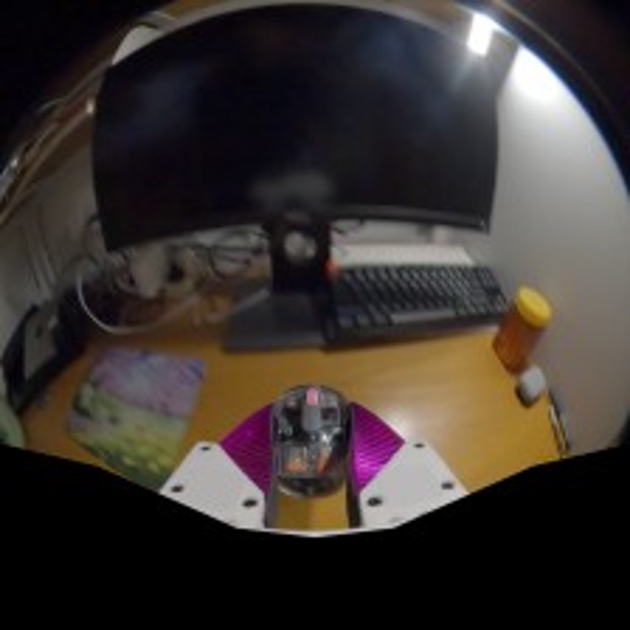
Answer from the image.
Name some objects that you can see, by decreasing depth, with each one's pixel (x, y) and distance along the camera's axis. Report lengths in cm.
white cable: [187, 305]; 43.8 cm
white cable: [260, 296]; 43.6 cm
black electronic device: [302, 240]; 38.6 cm
black keyboard: [414, 299]; 36.0 cm
colorful mouse pad: [130, 409]; 25.9 cm

